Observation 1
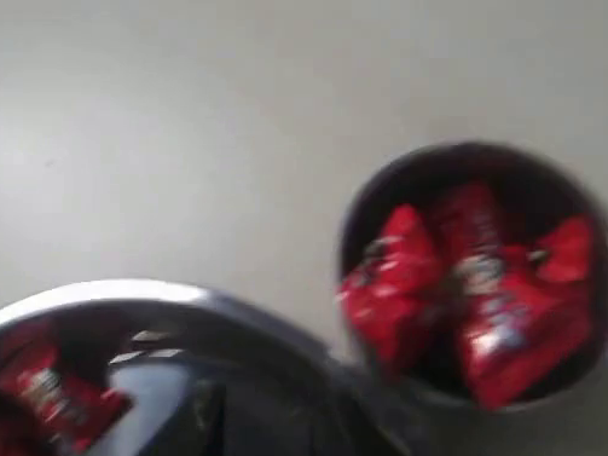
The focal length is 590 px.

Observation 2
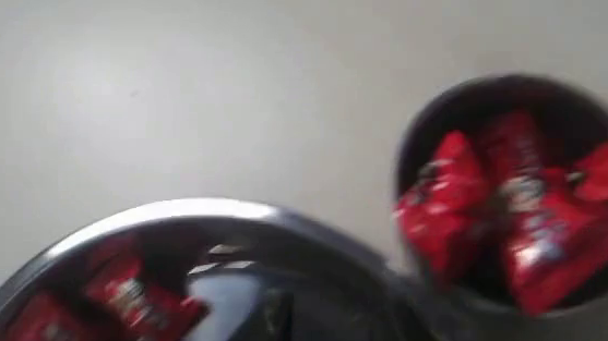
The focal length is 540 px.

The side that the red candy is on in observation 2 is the left.
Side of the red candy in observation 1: left.
